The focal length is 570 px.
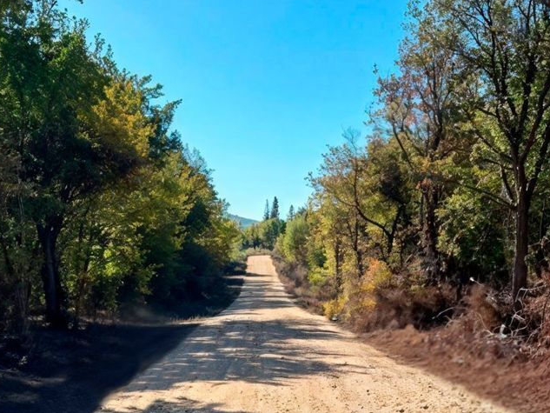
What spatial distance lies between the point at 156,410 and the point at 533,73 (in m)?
10.9

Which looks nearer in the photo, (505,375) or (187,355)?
(505,375)

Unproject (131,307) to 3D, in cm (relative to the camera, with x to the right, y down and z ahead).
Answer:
(-729, 515, 2883)

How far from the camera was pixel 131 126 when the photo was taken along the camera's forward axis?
20.0 m

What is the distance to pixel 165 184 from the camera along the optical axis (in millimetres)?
26174

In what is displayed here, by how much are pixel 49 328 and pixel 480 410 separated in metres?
14.1

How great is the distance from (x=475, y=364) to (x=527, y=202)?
4.46 m

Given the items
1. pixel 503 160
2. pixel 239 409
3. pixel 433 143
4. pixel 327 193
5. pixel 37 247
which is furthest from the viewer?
pixel 327 193

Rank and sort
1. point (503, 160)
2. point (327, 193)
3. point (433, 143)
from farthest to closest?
point (327, 193) → point (433, 143) → point (503, 160)

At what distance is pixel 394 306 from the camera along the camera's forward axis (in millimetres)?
19614

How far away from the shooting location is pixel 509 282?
1662 centimetres

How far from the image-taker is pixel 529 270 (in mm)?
16510

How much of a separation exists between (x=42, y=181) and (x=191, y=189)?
22446 millimetres

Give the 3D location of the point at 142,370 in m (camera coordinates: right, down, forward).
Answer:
(-3.22, 3.99, 13.70)

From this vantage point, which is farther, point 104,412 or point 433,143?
point 433,143

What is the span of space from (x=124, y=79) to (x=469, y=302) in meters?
18.2

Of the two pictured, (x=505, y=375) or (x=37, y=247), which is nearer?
(x=505, y=375)

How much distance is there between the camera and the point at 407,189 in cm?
2353

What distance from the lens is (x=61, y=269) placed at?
21566 mm

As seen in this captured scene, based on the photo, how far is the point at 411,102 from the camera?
68.6 feet

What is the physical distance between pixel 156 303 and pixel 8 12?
20.9 meters

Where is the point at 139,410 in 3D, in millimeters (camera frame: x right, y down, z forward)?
(-2261, 3413, 9404)

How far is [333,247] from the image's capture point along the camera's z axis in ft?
131
